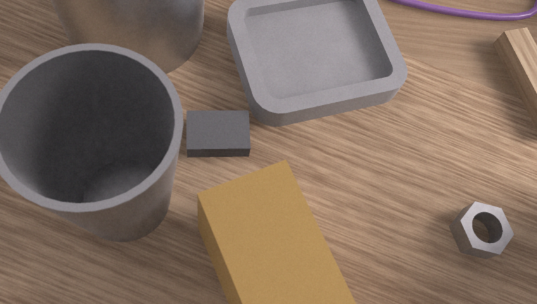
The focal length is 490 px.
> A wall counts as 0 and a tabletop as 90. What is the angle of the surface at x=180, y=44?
1 degree
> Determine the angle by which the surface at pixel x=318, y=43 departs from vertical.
90 degrees
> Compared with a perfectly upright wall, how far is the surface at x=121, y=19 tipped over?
1 degree
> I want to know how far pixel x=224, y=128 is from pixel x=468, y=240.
14.1 cm
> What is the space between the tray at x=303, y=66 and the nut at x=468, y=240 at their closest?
7.5 cm
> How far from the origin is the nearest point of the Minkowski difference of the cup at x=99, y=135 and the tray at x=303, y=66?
5.9 cm
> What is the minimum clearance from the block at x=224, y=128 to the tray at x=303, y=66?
0.5 cm
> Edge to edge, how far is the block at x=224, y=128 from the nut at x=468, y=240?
11.7 cm
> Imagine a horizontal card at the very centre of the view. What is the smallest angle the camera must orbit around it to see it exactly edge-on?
66 degrees
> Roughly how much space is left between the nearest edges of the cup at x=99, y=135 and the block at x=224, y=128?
1.5 cm
